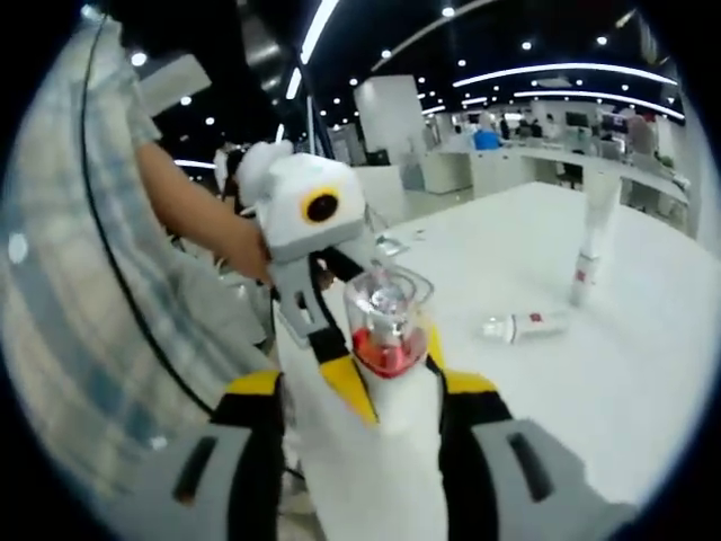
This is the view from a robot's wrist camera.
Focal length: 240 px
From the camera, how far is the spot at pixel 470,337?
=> 26 centimeters
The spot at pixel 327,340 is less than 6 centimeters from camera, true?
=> nope
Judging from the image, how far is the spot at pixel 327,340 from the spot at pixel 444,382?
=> 8 centimeters
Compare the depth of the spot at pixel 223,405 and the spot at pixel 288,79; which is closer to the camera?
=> the spot at pixel 223,405
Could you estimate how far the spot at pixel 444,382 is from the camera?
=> 9 centimeters
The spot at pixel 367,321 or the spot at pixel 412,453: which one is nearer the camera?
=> the spot at pixel 367,321
